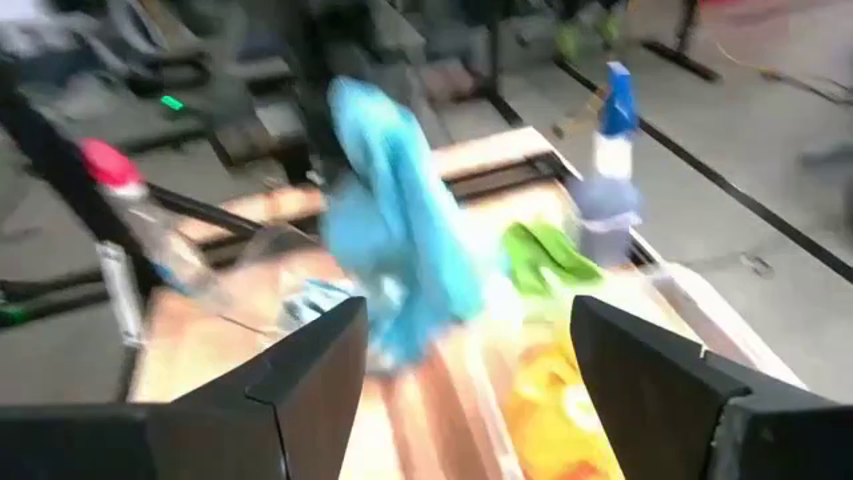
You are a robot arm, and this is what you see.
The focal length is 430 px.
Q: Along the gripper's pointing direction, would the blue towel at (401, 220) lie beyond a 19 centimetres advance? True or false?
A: False
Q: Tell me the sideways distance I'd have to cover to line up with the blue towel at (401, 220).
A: 2.7 centimetres to the left
